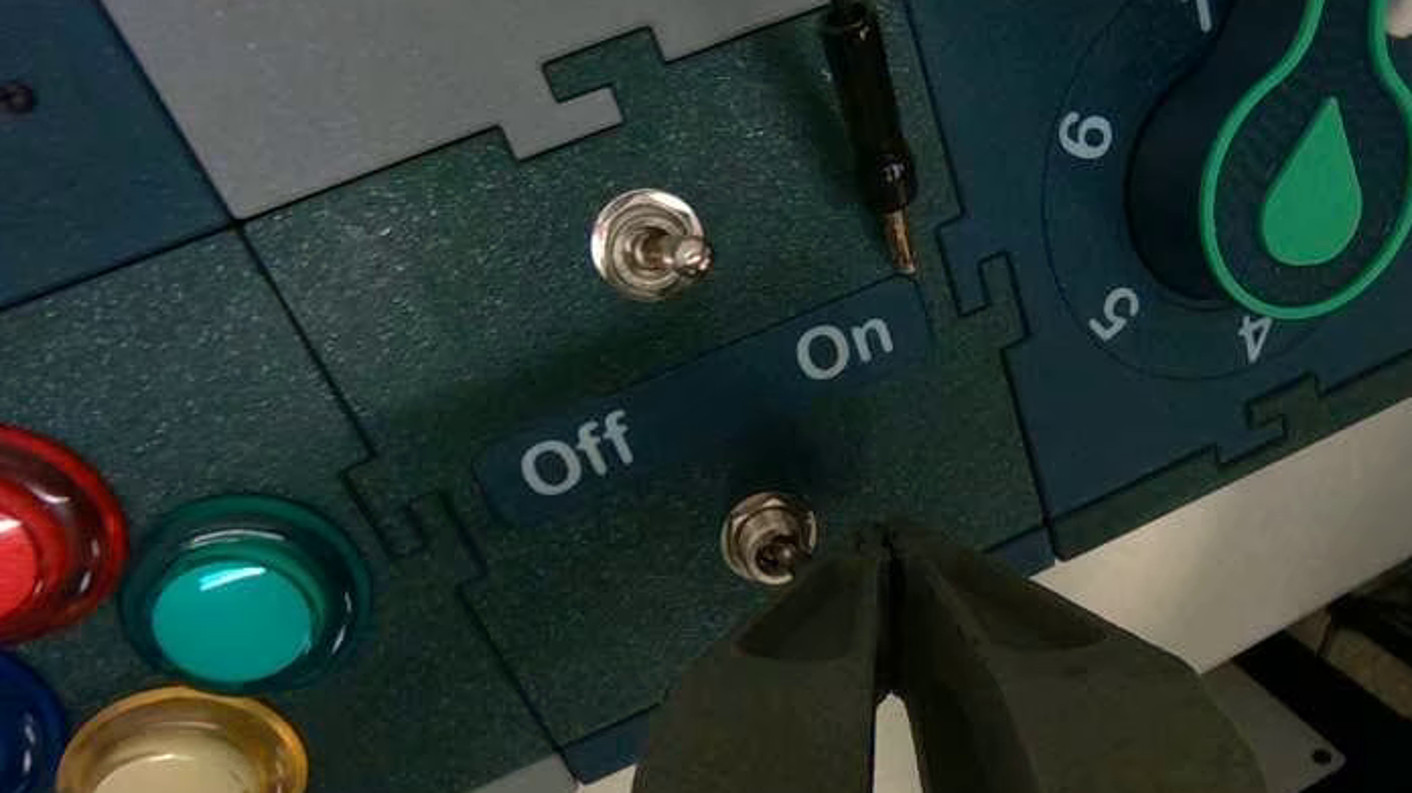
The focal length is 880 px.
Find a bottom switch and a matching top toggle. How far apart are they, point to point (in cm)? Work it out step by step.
Bottom switch: at (767, 536), depth ≈ 15.2 cm
Matching top toggle: at (646, 246), depth ≈ 13.2 cm
Offset across the image ≈ 5.0 cm
Depth offset = 15.2 − 13.2 = 2.0 cm
Total distance = √(offset across the image² + depth offset²) = √(5.0² + 2.0²) = 5.4 cm
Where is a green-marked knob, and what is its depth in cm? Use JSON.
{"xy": [1295, 145], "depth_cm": 13.5}
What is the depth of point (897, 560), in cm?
12.1
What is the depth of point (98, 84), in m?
0.109
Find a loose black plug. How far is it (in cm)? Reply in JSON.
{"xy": [871, 104], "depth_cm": 11.7}
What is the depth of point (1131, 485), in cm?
17.2
